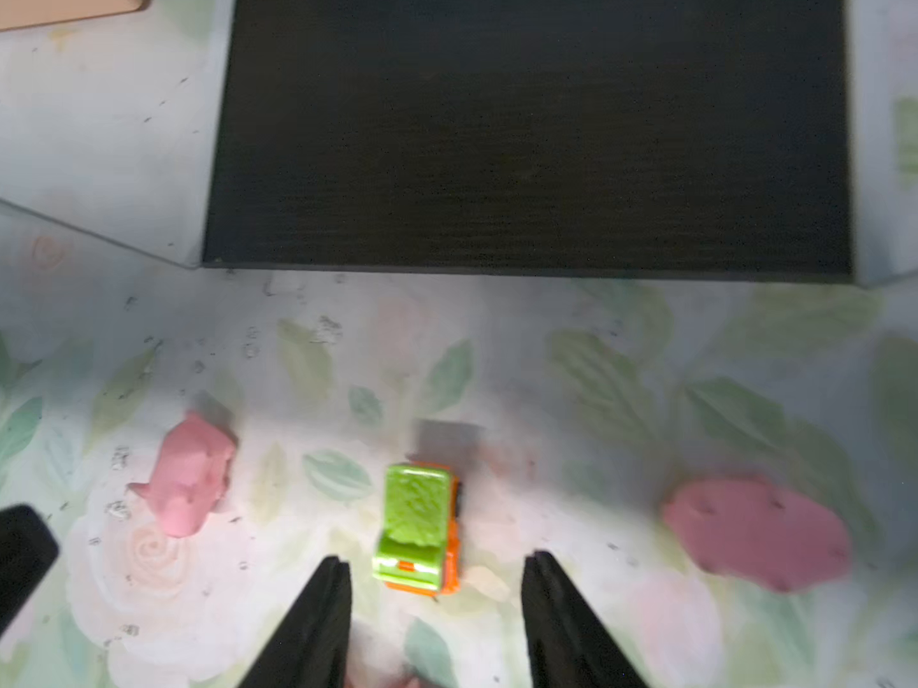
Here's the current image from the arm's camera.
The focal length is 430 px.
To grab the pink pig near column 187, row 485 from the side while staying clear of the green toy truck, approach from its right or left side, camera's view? left
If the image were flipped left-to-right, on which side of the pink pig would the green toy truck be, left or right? left
